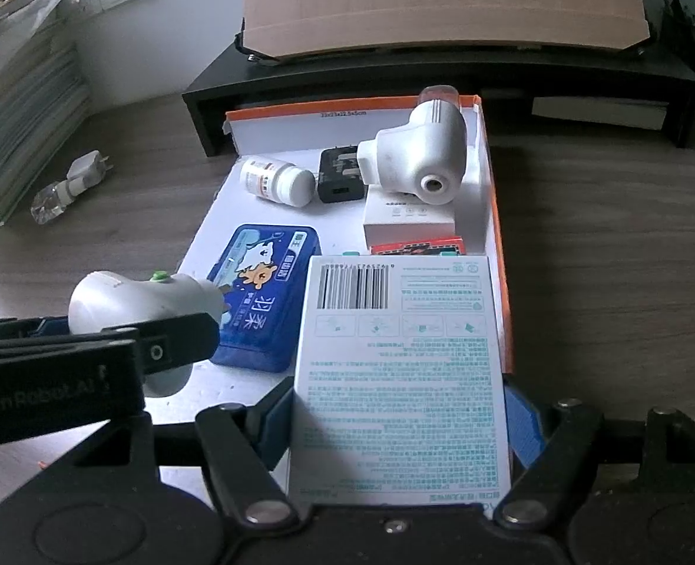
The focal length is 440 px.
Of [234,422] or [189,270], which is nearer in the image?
[234,422]

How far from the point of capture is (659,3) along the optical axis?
37.0 centimetres

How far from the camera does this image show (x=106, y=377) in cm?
9.7

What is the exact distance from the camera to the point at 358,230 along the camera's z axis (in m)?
0.306

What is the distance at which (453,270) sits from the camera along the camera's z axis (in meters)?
0.145

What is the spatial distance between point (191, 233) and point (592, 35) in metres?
0.383

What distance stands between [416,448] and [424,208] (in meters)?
0.185

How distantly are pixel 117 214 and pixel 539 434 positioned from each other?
16.61 inches

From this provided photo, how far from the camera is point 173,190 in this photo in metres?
0.396

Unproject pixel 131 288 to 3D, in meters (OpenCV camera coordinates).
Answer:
(-0.089, 0.003, 0.164)

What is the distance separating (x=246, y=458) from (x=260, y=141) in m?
0.359

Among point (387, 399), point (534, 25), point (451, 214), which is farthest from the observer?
point (534, 25)

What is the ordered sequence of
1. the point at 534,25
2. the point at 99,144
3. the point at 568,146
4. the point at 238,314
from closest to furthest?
the point at 238,314 < the point at 534,25 < the point at 568,146 < the point at 99,144

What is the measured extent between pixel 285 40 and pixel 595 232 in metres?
0.305

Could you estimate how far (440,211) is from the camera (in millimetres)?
268

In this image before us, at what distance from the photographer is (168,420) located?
0.236 meters

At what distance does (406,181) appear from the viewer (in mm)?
253

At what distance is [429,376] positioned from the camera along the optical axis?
0.410 feet

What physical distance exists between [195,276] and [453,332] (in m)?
0.229

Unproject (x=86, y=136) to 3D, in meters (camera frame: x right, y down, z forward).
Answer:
(-0.405, -0.217, 0.560)

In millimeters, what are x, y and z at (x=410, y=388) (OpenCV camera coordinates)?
(18, 31, 124)

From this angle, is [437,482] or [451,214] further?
[451,214]
